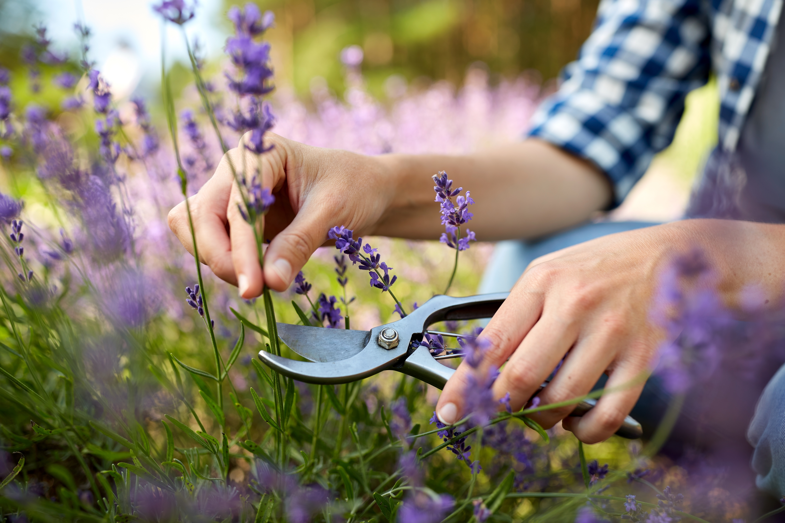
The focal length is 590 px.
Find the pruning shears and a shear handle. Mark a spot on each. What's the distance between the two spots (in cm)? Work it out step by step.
Pruning shears: pixel (391, 349), depth: about 30.8 cm
Shear handle: pixel (444, 372), depth: about 29.4 cm
Offset across the image: about 2.8 cm
Depth offset = 30.8 - 29.4 = 1.4 cm
Total distance = sqrt(offset across the image^2 + depth offset^2) = sqrt(2.8^2 + 1.4^2) = 3.1 cm
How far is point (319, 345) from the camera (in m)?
0.30
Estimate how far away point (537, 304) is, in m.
0.30
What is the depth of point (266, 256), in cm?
26.4
